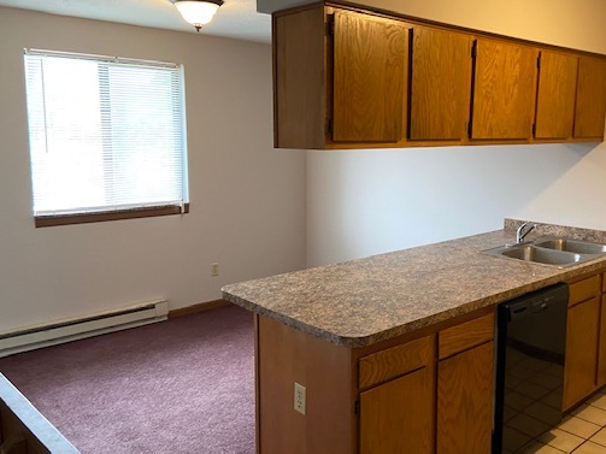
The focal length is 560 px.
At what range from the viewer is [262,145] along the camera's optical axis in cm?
537

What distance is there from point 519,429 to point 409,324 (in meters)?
1.07

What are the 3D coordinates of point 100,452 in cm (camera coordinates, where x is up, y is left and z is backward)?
(-114, 102, -292)

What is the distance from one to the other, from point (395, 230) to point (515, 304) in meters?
2.36

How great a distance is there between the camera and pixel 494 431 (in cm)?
257

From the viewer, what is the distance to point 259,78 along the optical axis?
525 cm

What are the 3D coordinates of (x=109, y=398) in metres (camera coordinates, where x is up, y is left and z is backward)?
(-1.05, 1.18, -3.51)

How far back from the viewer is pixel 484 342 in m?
2.44

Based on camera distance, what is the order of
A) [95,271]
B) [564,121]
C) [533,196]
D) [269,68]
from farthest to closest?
[269,68], [95,271], [533,196], [564,121]

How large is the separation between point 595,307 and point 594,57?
1.53 meters

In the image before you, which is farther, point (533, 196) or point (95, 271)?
point (95, 271)

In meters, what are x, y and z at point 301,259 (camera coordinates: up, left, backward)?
(-0.34, 0.01, -5.91)

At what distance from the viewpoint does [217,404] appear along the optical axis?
3403 millimetres

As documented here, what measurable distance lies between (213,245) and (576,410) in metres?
3.24

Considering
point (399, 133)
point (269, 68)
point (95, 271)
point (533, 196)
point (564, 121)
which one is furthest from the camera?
point (269, 68)

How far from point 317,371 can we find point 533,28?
2085 millimetres

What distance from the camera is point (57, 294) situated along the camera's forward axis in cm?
434

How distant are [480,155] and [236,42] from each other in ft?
8.08

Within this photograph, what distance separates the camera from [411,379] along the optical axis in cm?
215

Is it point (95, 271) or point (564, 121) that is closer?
point (564, 121)

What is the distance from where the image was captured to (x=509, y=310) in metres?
2.45

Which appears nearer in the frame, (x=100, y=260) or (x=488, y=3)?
(x=488, y=3)

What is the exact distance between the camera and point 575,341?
9.74ft
